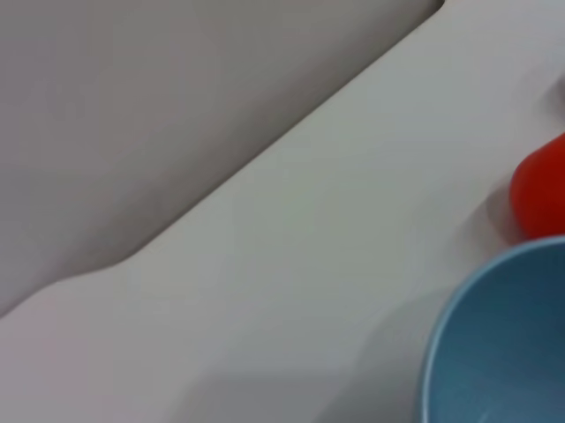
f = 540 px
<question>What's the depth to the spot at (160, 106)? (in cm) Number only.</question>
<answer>31.6</answer>
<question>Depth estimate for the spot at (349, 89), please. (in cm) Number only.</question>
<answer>39.0</answer>
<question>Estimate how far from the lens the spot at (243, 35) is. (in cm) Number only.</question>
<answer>33.2</answer>
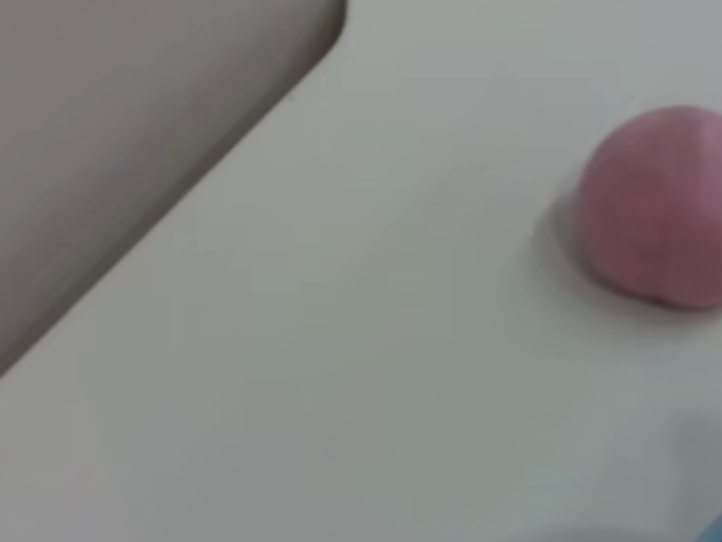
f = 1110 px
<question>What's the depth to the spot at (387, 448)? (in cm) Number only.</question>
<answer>34.3</answer>
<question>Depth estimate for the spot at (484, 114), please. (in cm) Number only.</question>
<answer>42.9</answer>
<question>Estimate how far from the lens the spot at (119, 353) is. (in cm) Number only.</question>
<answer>36.6</answer>
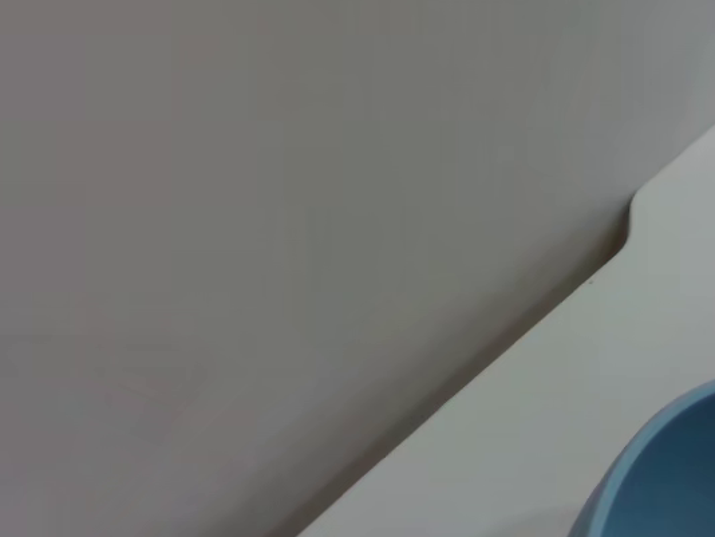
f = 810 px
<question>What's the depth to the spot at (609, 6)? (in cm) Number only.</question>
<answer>39.5</answer>
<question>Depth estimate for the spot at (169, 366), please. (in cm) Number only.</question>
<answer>29.9</answer>
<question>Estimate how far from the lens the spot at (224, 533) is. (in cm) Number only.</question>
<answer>36.8</answer>
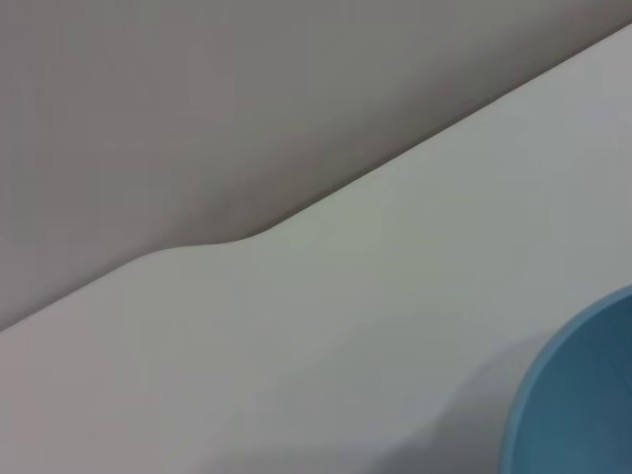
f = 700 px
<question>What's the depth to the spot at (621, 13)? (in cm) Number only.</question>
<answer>44.3</answer>
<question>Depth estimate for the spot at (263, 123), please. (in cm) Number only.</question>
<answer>32.6</answer>
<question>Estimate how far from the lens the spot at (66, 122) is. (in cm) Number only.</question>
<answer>26.7</answer>
